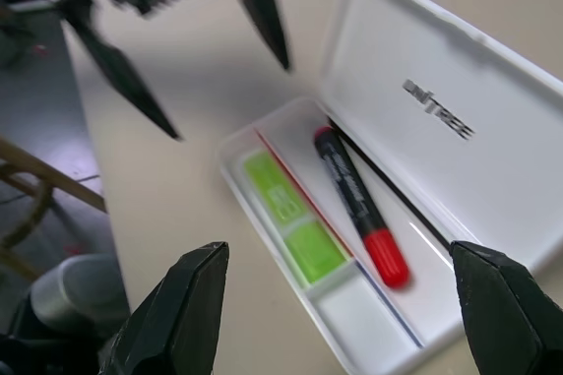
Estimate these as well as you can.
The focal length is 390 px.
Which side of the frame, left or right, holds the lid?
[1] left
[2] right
[2] right
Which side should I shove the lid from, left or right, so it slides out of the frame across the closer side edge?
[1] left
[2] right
[1] left
